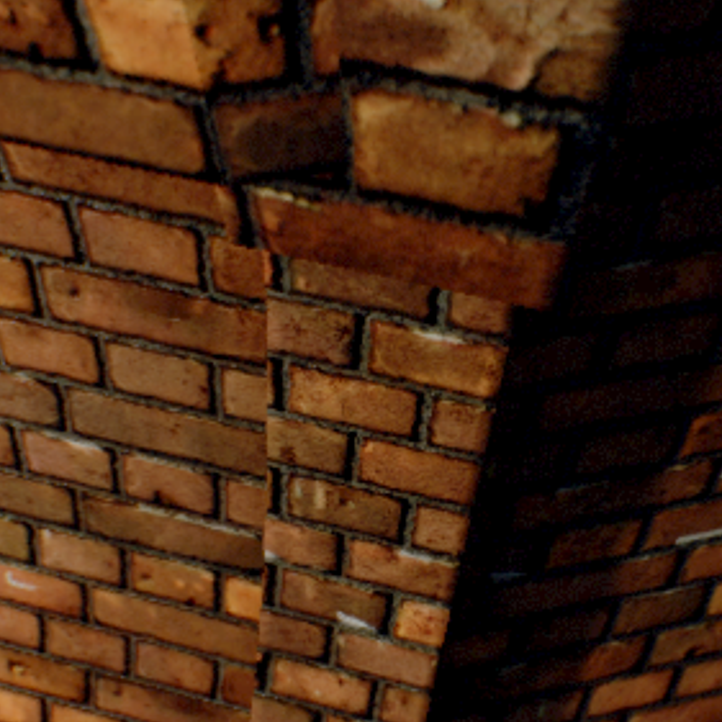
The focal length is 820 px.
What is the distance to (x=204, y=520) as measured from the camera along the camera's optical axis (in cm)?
120

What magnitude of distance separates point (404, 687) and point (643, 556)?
1.52 feet

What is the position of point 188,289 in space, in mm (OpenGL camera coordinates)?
(-198, 77, -1000)

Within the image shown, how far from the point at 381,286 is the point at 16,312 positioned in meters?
0.51

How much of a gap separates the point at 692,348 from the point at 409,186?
57 centimetres

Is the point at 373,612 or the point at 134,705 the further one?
the point at 134,705

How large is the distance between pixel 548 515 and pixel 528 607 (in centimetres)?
19

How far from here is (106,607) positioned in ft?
4.36

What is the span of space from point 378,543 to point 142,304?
421 millimetres

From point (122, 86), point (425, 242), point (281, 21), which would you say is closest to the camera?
point (281, 21)

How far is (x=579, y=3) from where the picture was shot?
584 millimetres

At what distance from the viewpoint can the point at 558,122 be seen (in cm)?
66

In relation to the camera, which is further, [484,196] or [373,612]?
[373,612]

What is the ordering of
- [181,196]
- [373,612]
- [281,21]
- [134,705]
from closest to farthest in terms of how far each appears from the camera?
[281,21], [181,196], [373,612], [134,705]

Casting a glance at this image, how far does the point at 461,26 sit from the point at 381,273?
28 cm

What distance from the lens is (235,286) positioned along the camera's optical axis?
98 cm

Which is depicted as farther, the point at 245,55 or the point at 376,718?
the point at 376,718

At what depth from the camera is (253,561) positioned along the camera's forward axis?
1214mm

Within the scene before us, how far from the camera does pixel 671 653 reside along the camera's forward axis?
141 centimetres

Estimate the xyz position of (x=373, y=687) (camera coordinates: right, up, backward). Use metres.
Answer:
(0.02, -0.49, -1.17)

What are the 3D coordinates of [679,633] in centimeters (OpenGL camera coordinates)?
(57, -49, -139)

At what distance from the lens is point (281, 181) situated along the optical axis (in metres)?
0.80

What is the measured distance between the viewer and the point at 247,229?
0.86 metres
